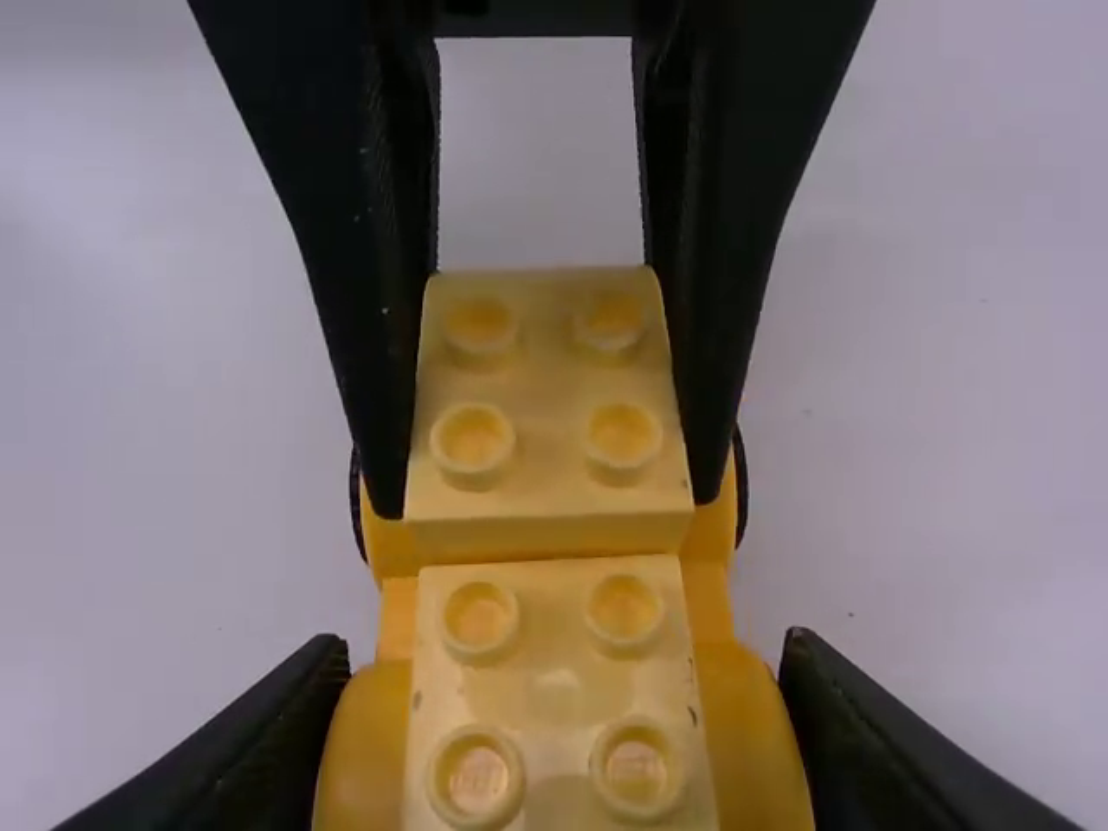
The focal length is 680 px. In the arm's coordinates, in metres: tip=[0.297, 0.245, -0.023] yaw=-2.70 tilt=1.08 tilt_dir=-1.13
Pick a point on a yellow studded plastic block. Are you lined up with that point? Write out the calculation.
Yellow studded plastic block: at (556, 717)
Going straight down, the gripper lands at: (561, 672)
Gap right in the picture ≈ -0.001 m
Gap up in the picture ≈ -0.011 m
Picture right, in the arm's axes = (cos(yaw), sin(yaw)) = (cos(-2.70), sin(-2.70)) = (-0.904, -0.427)
Picture up, in the arm's axes = (-sin(yaw), cos(yaw)) = (0.427, -0.904)
Move = gap right * picture right + gap up * picture up = -0.001 * (-0.904, -0.427) + (-0.011) * (0.427, -0.904) = (-0.004, 0.010) m
New position = tip + move = (0.297, 0.245) + (-0.004, 0.010) = (0.293, 0.255) m
Length of the move = sqrt((-0.004)^2 + 0.010^2) = 0.011 m
Lined up (within 0.02 m)? 0.011 < 0.02, so yes
